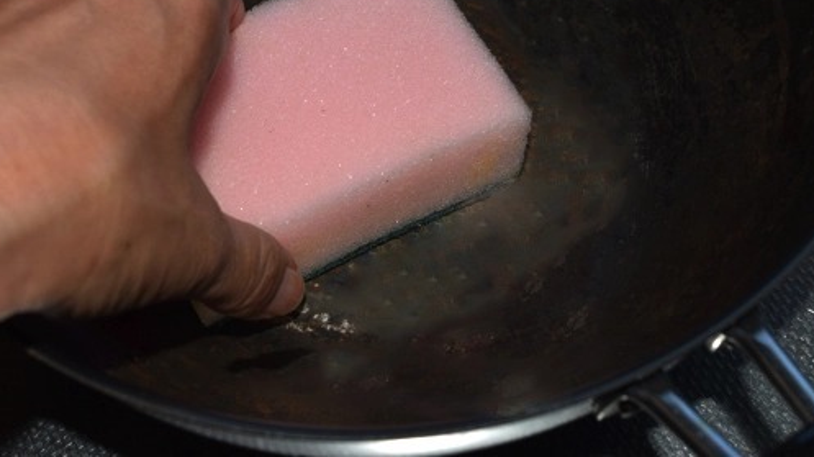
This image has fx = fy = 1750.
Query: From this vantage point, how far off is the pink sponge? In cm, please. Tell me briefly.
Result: Estimated at 48.2 centimetres.
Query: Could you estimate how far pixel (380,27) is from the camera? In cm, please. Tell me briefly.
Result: Around 49.8 centimetres.
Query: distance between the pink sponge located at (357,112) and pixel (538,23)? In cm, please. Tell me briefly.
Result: About 6.8 centimetres, straight-line.
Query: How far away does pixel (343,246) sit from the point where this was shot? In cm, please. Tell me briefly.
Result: About 47.8 centimetres from the camera.
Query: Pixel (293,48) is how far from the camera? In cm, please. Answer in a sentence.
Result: The camera is 49.3 centimetres from pixel (293,48).
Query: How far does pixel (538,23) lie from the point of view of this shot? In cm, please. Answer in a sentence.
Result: The depth is 51.7 centimetres.
